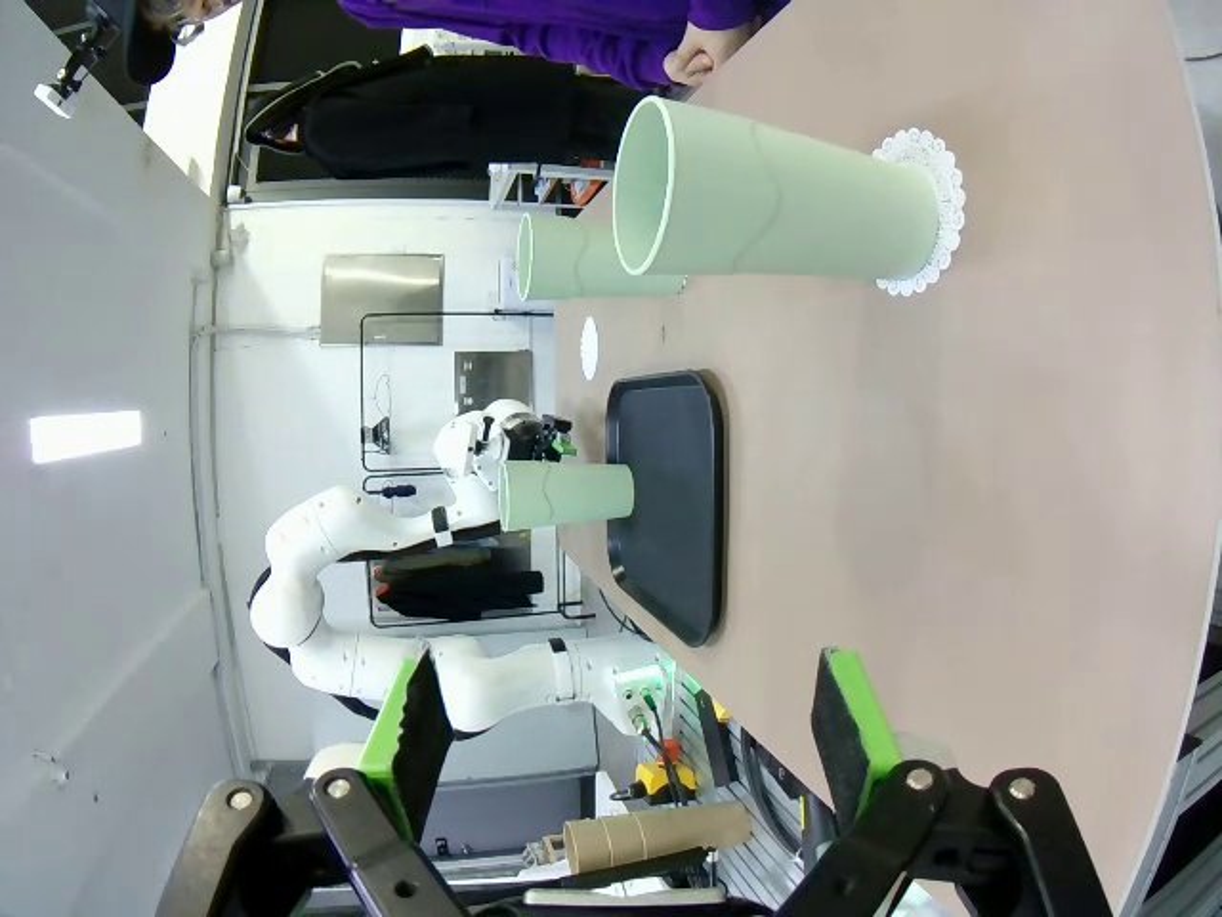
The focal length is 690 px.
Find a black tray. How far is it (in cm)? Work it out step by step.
Location: (663, 419)
Edge pixels: (664, 375), (664, 623)
Size in the image = 623 - 375 = 248 px
Physical size ≈ 26.3 cm
Distance from the camera = focal length × physical size / size in the image = 690 × 26.3 / 248 = 73.2 cm
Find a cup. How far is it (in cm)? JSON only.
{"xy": [718, 191], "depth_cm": 27.8}
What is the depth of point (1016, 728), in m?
0.284
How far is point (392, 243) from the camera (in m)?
4.220
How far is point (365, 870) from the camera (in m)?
0.082
